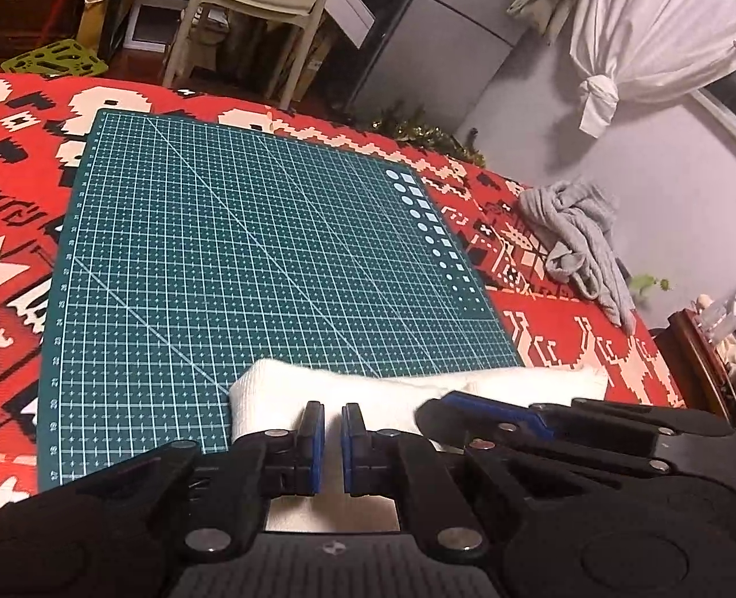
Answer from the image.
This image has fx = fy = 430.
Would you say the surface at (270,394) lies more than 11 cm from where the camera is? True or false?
true

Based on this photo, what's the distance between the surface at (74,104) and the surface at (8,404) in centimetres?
About 25.1 cm.

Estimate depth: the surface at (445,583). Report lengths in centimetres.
Its depth is about 4.9 cm.

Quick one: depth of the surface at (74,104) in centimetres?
Roughly 25.2 cm.

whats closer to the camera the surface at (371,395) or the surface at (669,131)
The surface at (371,395) is closer.

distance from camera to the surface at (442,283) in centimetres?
The camera is 31.7 cm from the surface at (442,283).

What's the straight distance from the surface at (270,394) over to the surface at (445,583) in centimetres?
Around 12.6 cm, point to point.

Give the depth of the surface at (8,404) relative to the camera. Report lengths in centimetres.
It's 12.4 cm away.

